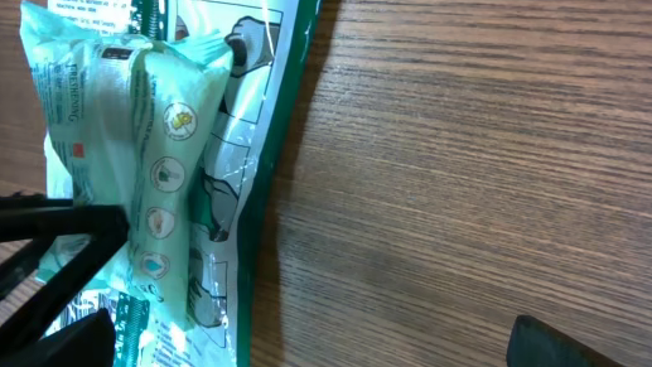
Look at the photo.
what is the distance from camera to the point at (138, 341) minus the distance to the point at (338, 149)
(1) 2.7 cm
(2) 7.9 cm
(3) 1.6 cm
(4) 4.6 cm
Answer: (4) 4.6 cm
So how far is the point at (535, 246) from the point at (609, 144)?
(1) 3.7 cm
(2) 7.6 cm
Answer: (1) 3.7 cm
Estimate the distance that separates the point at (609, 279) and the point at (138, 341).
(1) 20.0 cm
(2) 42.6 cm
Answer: (1) 20.0 cm
